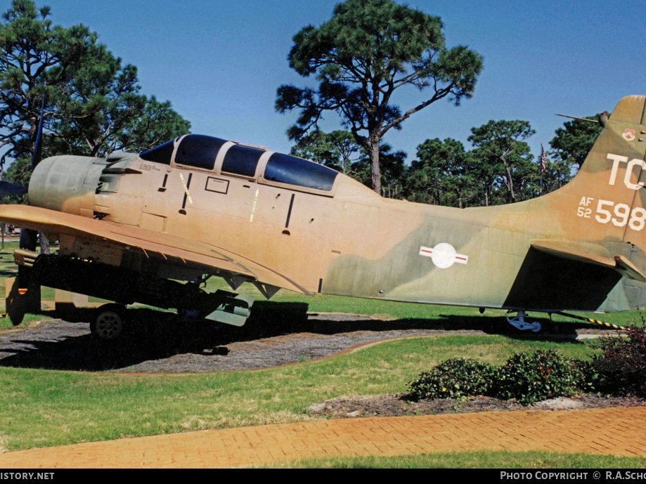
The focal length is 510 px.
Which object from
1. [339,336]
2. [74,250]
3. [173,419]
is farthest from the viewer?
[339,336]

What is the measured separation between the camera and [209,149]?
11680 millimetres

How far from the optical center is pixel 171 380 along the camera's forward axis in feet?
30.1

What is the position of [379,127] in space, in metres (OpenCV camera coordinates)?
(3.88, -7.80, 34.56)

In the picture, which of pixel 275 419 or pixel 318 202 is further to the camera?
pixel 318 202

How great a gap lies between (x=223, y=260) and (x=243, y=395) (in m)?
3.21

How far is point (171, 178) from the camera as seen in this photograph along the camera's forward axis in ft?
38.0

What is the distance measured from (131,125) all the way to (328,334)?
21.4 meters

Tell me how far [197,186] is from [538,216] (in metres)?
8.21

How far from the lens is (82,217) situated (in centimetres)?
1049

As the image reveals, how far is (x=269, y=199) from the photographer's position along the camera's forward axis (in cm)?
1158

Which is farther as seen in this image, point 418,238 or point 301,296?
point 301,296

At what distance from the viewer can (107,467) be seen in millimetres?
5234

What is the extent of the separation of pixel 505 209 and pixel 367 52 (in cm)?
2288

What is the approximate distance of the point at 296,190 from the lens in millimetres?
11700

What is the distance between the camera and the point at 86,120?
25.4 meters

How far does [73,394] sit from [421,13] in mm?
32838

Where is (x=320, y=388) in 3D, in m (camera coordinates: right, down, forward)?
(-0.05, 2.44, 8.49)

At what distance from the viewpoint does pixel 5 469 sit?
519 centimetres

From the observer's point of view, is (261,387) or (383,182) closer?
(261,387)

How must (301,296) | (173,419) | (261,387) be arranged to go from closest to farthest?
(173,419)
(261,387)
(301,296)

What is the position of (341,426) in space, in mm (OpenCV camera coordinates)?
(237, 2386, 6559)

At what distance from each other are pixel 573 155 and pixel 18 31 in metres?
62.2
